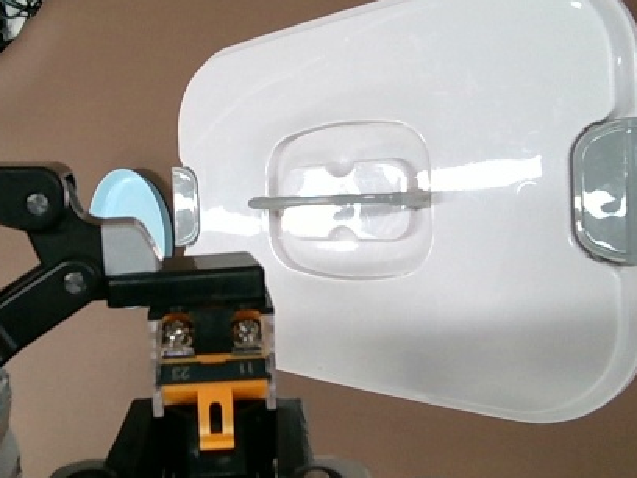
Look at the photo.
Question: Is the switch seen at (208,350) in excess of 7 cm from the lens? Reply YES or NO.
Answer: YES.

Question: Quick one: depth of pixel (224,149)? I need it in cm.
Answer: About 44.9 cm.

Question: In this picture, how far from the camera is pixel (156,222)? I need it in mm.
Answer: About 736 mm.

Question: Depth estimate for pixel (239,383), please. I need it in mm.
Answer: About 129 mm.

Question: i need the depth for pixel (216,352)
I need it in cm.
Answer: About 13.0 cm.

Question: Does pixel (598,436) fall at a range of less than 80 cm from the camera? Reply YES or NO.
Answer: YES.

